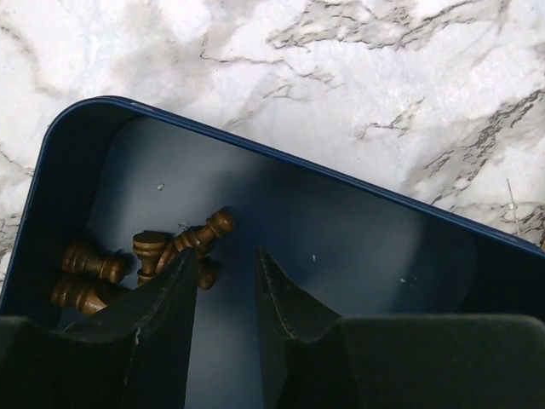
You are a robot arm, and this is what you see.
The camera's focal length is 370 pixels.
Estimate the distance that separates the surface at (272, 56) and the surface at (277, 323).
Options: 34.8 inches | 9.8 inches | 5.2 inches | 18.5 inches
5.2 inches
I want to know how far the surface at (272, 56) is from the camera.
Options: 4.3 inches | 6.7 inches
6.7 inches
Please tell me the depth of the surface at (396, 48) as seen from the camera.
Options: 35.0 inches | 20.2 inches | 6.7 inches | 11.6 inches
6.7 inches
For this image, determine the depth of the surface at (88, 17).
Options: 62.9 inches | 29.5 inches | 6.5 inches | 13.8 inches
6.5 inches
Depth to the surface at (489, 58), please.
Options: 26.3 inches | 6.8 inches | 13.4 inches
6.8 inches
